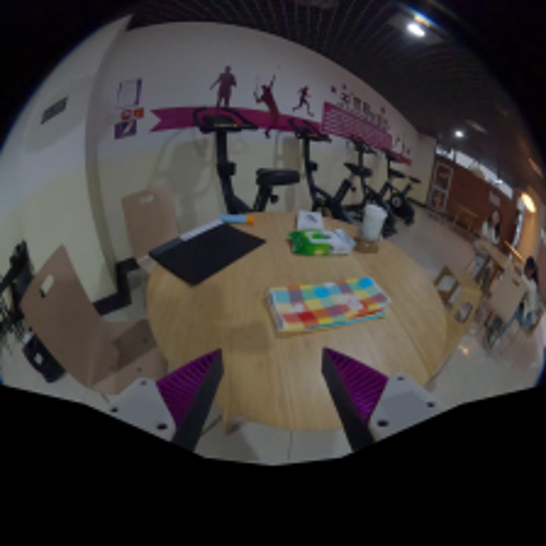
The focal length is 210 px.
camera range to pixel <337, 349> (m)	0.38
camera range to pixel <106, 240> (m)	1.38
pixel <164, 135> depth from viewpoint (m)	1.40
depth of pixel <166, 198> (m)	1.27
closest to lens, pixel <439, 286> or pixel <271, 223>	pixel <271, 223>
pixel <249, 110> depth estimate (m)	1.76
